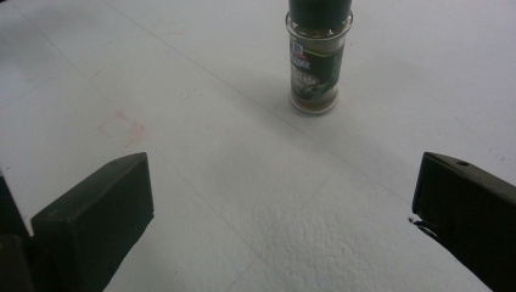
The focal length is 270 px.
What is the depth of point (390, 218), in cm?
17.2
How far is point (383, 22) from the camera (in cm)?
27.7
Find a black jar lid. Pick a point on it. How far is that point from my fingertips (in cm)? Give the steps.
Where the fingertips would meet: pixel (278, 166), depth ~ 11.2 cm
Black jar lid: pixel (314, 13), depth ~ 15.0 cm
Forward = object depth - fingertip depth = 15.0 - 11.2 = 3.8 cm
Right of the fingertips ~ 2.4 cm
Down from the fingertips ~ -8.4 cm
Distance = sqrt(forward**2 + right**2 + down**2) = sqrt(3.8**2 + 2.4**2 + (-8.4)**2) = 9.5 cm
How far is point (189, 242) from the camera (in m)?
0.180
